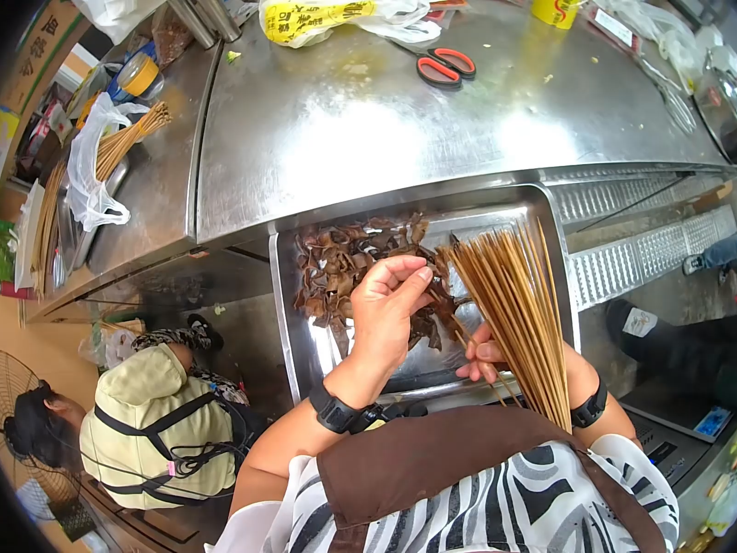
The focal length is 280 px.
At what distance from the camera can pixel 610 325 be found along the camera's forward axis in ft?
3.020

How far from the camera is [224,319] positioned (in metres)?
1.135

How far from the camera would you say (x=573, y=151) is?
10.02 inches

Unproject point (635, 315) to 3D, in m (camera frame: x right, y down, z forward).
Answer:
(1.065, 0.170, 0.750)

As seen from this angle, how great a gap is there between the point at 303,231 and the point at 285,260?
0.053 metres

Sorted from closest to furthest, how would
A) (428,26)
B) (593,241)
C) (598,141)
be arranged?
(598,141) < (428,26) < (593,241)

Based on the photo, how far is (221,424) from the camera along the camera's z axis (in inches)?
22.60

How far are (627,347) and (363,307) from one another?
1354 millimetres

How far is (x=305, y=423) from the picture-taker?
261mm

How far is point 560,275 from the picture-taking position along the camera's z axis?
1.035ft

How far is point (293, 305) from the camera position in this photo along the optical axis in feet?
1.192

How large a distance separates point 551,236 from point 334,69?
380 mm

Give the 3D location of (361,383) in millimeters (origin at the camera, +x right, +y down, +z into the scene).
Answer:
(-8, 104, 261)

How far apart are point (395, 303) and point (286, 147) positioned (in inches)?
8.92

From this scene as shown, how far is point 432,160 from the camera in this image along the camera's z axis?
284 mm

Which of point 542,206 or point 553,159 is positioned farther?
point 542,206

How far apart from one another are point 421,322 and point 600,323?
113.4 centimetres

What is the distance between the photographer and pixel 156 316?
1.104 metres

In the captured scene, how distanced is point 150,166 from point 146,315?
1.134 meters

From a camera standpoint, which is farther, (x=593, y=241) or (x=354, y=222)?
(x=593, y=241)

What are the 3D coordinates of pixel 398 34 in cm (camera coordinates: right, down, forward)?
(3.8, -35.3, 30.0)

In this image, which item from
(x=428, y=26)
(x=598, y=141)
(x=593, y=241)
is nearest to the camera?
(x=598, y=141)
